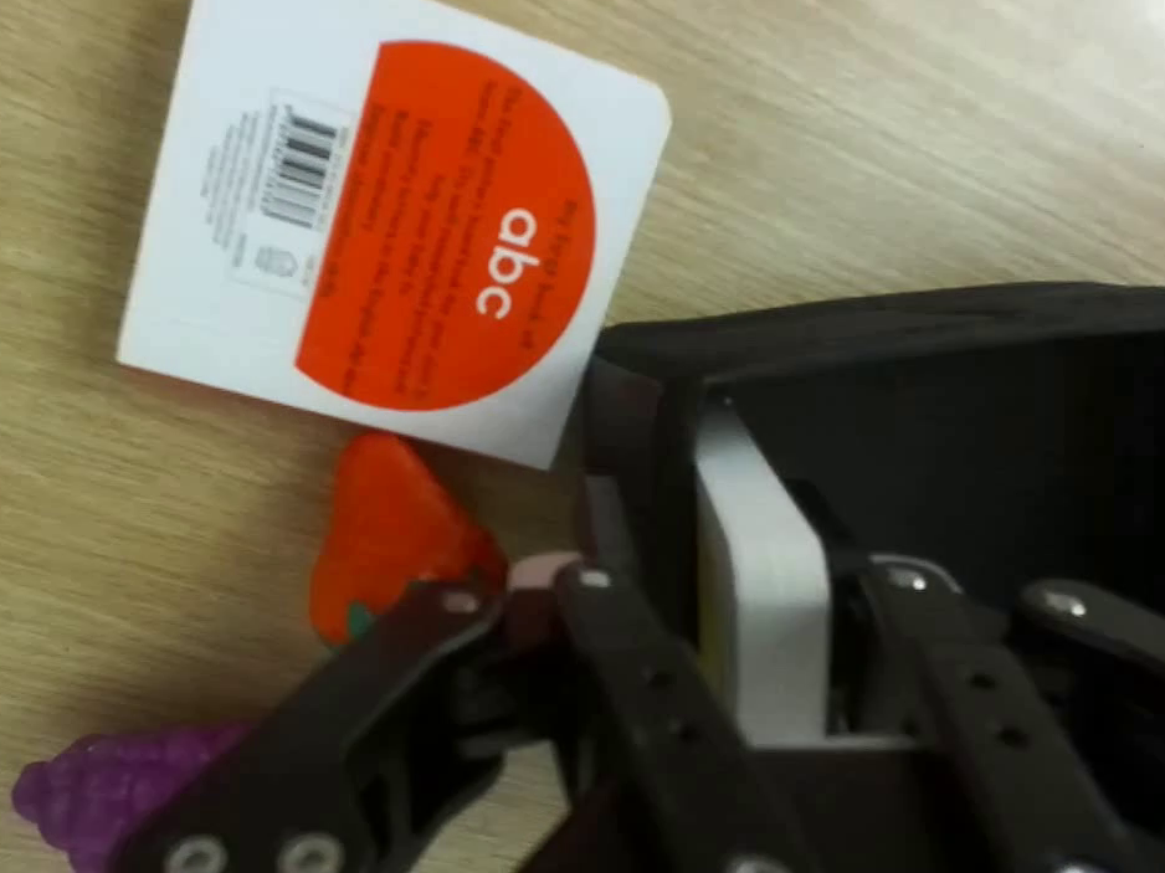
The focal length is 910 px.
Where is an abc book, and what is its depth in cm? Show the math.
Location: (401, 229)
Edge pixels: (159, 149), (623, 267)
Span in pixels = √((623 - 159)² + (267 - 149)²) = 479 px
True span ≈ 10.0 cm
Distance = focal length · true span / span in pixels = 910 · 10.0 / 479 = 19.0 cm
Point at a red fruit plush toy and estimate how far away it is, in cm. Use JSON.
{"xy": [395, 532], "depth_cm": 19.2}
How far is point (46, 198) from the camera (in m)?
0.195
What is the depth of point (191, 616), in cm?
22.1
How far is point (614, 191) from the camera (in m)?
0.203
